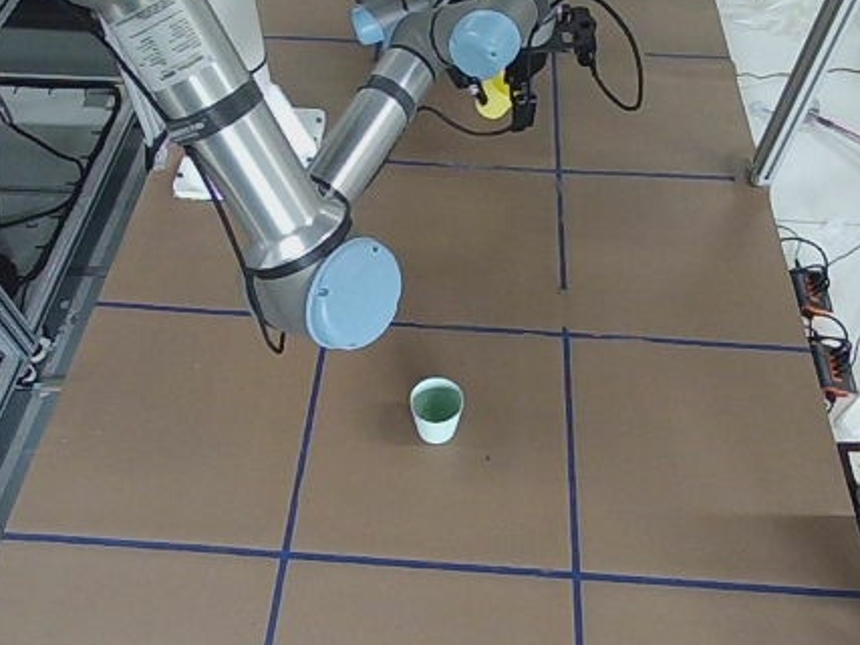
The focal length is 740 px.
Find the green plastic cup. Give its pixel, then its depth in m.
(436, 402), 1.125 m
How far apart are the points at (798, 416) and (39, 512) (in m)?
1.138
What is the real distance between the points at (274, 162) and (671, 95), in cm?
120.2
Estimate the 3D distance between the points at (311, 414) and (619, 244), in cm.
63.7
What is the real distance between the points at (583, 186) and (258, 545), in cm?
89.9
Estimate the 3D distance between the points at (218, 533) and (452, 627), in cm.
35.0
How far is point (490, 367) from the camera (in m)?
1.201
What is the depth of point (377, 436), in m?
1.131
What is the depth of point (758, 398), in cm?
117.1
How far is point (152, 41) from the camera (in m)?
0.618
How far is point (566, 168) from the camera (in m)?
1.473
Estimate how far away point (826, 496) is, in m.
1.073
